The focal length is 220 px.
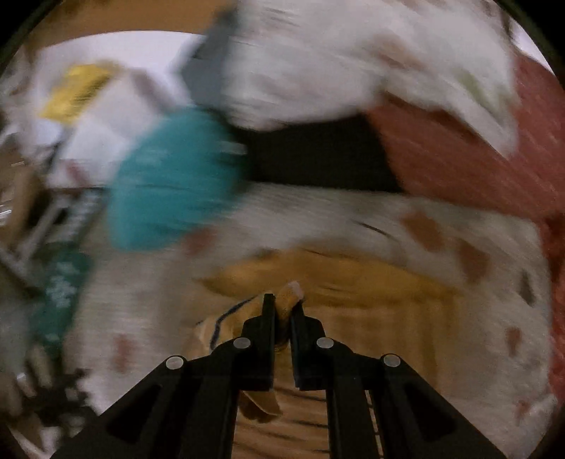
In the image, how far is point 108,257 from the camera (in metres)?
0.491

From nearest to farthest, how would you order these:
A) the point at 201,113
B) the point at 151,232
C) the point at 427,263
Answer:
the point at 427,263 → the point at 201,113 → the point at 151,232

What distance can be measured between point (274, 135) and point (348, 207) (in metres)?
0.218

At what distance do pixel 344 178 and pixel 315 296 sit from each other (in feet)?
0.886

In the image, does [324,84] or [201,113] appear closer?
[324,84]

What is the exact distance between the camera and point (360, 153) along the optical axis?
0.390 m

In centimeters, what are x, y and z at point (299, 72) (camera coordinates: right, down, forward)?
(2.8, -22.7, 22.6)

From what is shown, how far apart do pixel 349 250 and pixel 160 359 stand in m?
0.407

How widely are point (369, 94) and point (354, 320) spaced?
0.321 meters

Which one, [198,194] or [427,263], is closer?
[427,263]

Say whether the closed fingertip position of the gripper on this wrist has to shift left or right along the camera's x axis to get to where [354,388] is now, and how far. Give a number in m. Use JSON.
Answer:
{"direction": "right", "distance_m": 0.024}

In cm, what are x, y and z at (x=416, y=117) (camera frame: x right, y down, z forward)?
(24.1, -21.7, 27.8)

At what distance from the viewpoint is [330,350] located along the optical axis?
0.077 meters

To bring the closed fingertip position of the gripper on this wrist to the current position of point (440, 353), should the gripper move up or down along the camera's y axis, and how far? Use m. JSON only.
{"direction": "down", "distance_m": 0.124}

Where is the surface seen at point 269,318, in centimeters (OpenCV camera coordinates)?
(-0.4, 3.6, 9.8)

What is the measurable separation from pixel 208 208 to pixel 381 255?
0.352 metres

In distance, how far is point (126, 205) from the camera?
1.328ft

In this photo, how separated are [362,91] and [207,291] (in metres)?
0.420

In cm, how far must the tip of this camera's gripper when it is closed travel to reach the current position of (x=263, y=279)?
23.3

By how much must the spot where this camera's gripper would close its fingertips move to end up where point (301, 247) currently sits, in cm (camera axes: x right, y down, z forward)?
(4.0, -2.7, 25.9)

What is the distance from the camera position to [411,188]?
0.402 m

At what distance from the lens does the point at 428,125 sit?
0.911 ft

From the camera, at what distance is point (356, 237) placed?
1.225ft

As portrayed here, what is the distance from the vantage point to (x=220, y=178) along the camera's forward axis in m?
0.409

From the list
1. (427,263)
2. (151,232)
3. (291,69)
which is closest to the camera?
(291,69)

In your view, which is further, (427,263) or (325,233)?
(325,233)

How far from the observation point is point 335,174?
1.475 ft
